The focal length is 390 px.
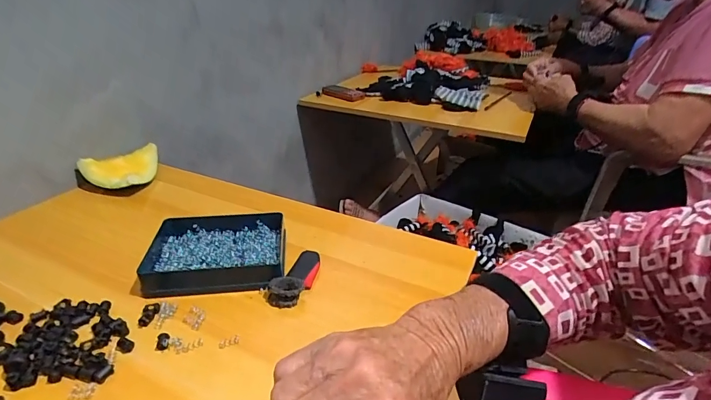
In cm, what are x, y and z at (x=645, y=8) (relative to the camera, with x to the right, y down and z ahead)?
(119.3, -78.6, 161.2)

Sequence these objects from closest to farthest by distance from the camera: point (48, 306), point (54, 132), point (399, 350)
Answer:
point (399, 350)
point (48, 306)
point (54, 132)

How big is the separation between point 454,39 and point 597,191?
139.3cm

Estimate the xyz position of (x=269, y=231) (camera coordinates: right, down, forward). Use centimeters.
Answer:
(-10.8, 4.0, 49.6)

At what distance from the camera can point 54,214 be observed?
1.793 ft

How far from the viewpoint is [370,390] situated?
21.0 cm

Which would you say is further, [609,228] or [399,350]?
[609,228]

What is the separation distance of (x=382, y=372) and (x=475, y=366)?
9.0 cm

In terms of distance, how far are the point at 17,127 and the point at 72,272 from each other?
0.257m

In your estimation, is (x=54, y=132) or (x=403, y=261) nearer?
(x=403, y=261)

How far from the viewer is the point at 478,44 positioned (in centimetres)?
201.7

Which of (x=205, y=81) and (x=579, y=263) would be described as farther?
(x=205, y=81)

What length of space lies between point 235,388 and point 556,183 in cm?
100.9

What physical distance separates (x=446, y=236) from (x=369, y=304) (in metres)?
0.516

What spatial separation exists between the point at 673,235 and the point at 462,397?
0.190 metres

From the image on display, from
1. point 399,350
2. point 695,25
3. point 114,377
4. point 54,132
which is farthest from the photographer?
point 695,25

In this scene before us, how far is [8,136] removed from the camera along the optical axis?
536mm

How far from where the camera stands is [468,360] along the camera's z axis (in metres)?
0.269

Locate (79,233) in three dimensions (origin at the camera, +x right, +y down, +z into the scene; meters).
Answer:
(-0.356, 0.043, 0.507)

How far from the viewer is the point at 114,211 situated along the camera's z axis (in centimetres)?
56.6

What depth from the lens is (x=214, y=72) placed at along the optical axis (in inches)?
36.14

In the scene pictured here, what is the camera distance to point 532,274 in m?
0.312

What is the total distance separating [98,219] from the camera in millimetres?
543
